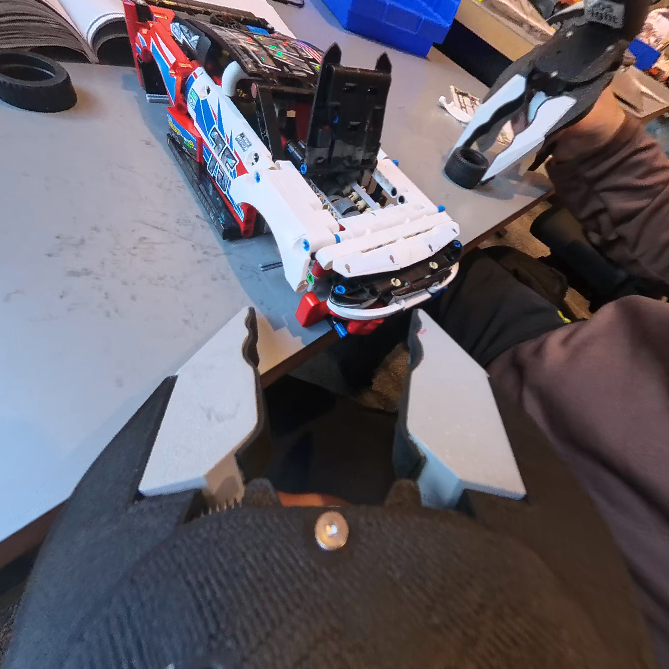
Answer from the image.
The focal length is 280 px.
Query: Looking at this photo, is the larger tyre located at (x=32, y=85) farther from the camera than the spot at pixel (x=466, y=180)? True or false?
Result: False.
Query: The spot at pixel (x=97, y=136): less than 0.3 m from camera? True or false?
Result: True.
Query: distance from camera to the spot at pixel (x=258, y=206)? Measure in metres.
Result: Around 0.146 m.
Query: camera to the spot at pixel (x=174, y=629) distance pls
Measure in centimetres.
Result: Around 4.0 cm.
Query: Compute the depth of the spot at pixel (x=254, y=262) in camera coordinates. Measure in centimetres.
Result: Around 17.4 cm.
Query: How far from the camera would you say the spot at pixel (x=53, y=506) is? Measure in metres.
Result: Around 0.096 m.
